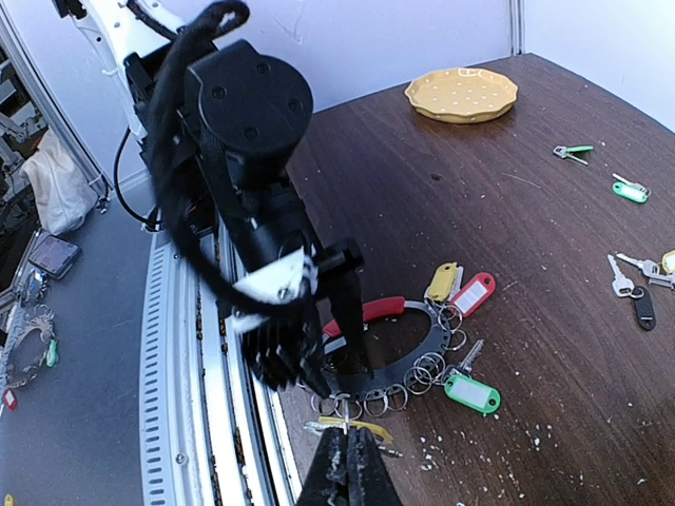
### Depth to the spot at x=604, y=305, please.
Roughly 275 mm from the viewpoint.

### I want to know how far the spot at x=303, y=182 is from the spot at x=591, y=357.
It comes to 416 mm.

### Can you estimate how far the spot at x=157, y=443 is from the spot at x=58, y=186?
About 560 mm, straight-line.

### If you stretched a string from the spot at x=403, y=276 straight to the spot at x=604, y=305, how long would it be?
About 207 mm apart.

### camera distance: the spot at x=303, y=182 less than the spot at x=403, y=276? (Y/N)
N

